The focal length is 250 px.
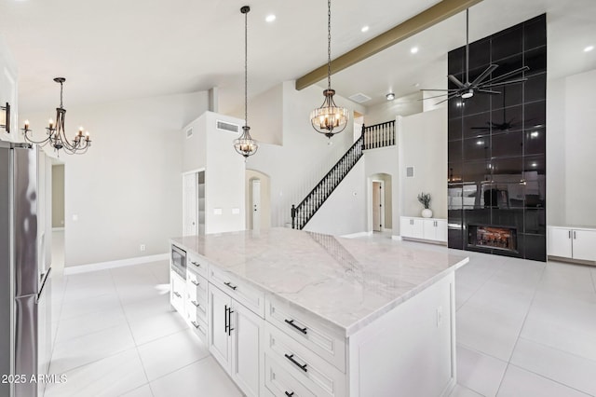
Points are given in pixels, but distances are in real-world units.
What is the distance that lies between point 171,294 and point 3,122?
242 cm

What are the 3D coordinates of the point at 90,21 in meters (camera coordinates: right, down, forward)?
(-2.12, -1.81, 2.60)

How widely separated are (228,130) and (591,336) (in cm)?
610

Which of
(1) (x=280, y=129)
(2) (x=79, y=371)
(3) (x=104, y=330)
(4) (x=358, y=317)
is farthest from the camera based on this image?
(1) (x=280, y=129)

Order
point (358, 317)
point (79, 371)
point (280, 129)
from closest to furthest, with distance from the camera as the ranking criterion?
point (358, 317) < point (79, 371) < point (280, 129)

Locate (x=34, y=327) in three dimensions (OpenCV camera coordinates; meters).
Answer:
(-1.47, 0.72, 1.42)

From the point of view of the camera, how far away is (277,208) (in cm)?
769

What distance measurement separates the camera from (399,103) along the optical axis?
1060cm

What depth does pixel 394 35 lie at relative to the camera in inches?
223

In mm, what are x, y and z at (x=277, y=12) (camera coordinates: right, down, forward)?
(-330, -2928, 4004)

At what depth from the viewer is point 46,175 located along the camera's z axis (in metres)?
1.92

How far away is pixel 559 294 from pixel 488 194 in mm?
3199

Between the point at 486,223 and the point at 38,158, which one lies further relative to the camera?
the point at 486,223

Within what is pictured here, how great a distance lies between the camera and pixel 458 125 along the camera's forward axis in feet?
22.5

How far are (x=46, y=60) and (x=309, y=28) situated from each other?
4.04 meters

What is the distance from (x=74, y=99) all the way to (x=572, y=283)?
29.5 feet

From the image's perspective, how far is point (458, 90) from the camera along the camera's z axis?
5016 mm

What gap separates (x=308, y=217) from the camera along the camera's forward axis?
777cm

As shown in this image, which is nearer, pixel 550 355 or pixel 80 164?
pixel 550 355

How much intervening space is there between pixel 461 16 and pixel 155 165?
7403 millimetres

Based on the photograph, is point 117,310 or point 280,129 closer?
point 117,310

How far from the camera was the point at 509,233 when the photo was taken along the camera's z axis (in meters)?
6.06

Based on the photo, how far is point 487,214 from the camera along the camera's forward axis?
635 cm
